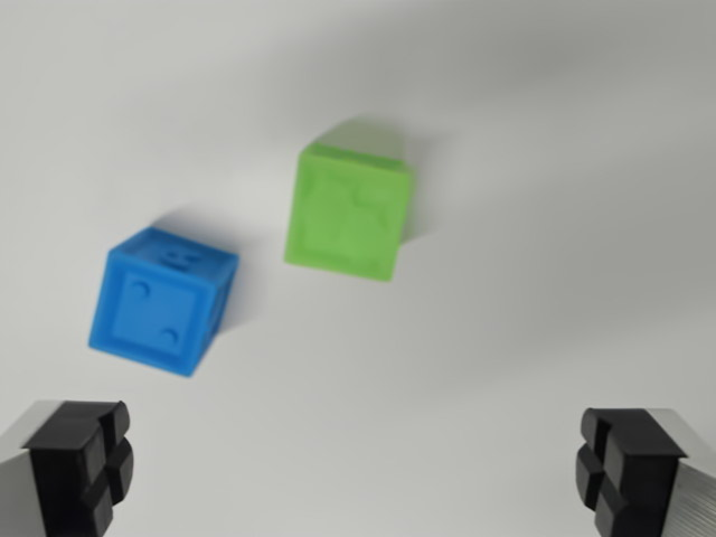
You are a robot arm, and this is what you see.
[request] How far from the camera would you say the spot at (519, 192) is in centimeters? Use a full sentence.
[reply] The distance between the lens and the spot at (519, 192) is 31.8cm.
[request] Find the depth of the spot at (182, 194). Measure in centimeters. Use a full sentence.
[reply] From where the picture was taken, the spot at (182, 194) is about 31.9cm away.
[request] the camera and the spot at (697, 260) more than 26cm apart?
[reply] Yep
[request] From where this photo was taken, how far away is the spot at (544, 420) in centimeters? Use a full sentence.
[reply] The camera sees the spot at (544, 420) at a depth of 35.9cm.
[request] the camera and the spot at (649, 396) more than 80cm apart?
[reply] Nope
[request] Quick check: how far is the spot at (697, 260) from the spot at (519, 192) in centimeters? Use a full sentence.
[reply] The distance from the spot at (697, 260) to the spot at (519, 192) is 11.2cm.
